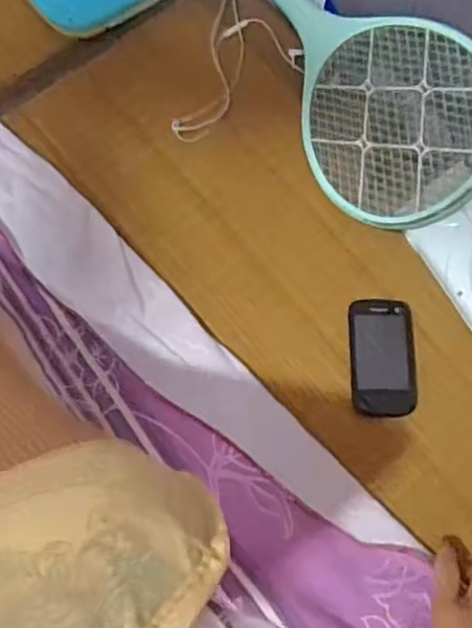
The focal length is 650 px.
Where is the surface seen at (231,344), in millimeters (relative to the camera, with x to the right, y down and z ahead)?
(-4, 30, 643)

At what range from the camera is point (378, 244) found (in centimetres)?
67.4

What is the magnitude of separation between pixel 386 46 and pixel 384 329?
0.297m

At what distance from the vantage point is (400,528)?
580 millimetres

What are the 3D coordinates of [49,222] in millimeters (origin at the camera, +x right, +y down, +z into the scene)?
(-193, -95, 685)

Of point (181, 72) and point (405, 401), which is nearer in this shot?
point (405, 401)

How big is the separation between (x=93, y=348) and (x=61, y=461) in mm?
344

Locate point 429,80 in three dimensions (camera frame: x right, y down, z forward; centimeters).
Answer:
(19.3, -23.3, 63.3)

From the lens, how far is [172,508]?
296 mm

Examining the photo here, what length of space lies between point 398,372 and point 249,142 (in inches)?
11.52

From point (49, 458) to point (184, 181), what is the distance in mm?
435

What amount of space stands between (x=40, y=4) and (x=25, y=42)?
5.0 centimetres

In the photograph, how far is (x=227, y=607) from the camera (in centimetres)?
55.5

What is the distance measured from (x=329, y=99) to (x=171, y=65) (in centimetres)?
18.6

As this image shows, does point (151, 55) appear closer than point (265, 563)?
No

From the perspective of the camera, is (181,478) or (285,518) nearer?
(181,478)

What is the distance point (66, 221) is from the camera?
0.684m

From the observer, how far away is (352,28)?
0.724 m

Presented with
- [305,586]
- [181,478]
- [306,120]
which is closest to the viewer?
[181,478]

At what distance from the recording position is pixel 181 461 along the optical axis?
61.3 cm

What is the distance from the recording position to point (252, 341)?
2.108ft

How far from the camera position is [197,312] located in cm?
65.4

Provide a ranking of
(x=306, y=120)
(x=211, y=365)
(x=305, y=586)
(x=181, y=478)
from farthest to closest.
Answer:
(x=306, y=120)
(x=211, y=365)
(x=305, y=586)
(x=181, y=478)
